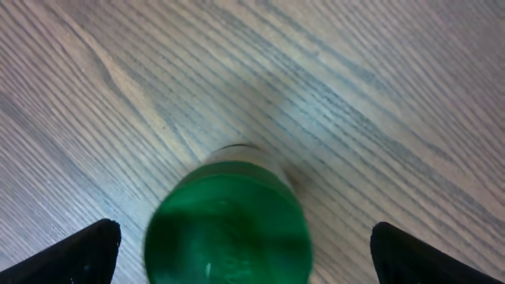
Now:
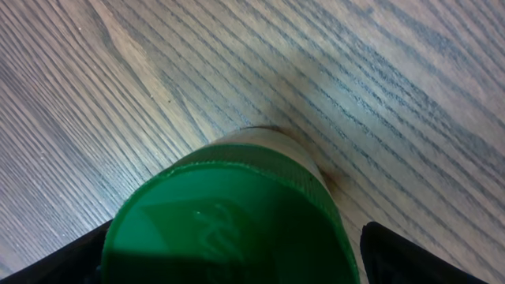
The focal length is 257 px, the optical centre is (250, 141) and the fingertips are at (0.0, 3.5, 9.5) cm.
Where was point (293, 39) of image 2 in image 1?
[262, 76]
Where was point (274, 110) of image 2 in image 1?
[250, 131]
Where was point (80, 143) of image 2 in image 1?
[84, 167]
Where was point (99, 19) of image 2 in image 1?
[101, 62]
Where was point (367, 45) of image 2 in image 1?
[317, 79]
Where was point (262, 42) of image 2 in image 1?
[237, 79]
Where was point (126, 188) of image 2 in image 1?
[127, 201]
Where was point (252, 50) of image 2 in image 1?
[230, 85]
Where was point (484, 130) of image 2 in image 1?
[402, 138]
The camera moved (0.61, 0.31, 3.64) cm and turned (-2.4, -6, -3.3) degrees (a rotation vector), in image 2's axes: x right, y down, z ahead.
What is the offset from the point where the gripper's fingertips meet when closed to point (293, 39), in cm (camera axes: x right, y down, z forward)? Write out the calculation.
Same point in image 1: (262, 76)
Lens distortion: small
Corrected for the turn = (262, 76) rotated by (2.4, 6, 3.3) degrees = (294, 65)
Disparity in y = 65 − 39 = 26 px
Pixels from centre = 65 − 141 = -76 px
Depth = (focal length × move down − pixels from centre × move ahead) / disparity = (257 × 0.31 − (-76) × 3.64) / 26 = (79.67 − (-276.64)) / 26 = 356.31 / 26 = 13.7 cm
Right of the camera = (x − centre x) × depth / focal length = (293 − 250) × 13.7 / 257 = 2.3 cm
Down from the camera = (y − centre y) × depth / focal length = (39 − 141) × 13.7 / 257 = -5.4 cm
From the fingertips = (right, down, depth) − fingertips = (2.3, -5.4, 13.7) − (0.0, 3.5, 9.5) = (2.3, -8.9, 4.2) cm
Would the fingertips close on that exact spot? no
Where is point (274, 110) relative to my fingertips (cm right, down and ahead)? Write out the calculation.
Same point in image 1: (250, 131)
Lens distortion: small
Corrected for the turn = (250, 131) rotated by (2.4, 6, 3.3) degrees = (278, 121)
Disparity in y = 121 − 110 = 11 px
Pixels from centre = 121 − 141 = -20 px
Depth = (focal length × move down − pixels from centre × move ahead) / disparity = (257 × 0.31 − (-20) × 3.64) / 11 = (79.67 − (-72.8)) / 11 = 152.47 / 11 = 13.9 cm
Right of the camera = (x − centre x) × depth / focal length = (274 − 250) × 13.9 / 257 = 1.3 cm
Down from the camera = (y − centre y) × depth / focal length = (110 − 141) × 13.9 / 257 = -1.7 cm
From the fingertips = (right, down, depth) − fingertips = (1.3, -1.7, 13.9) − (0.0, 3.5, 9.5) = (1.3, -5.2, 4.4) cm
Would the fingertips close on that exact spot? no
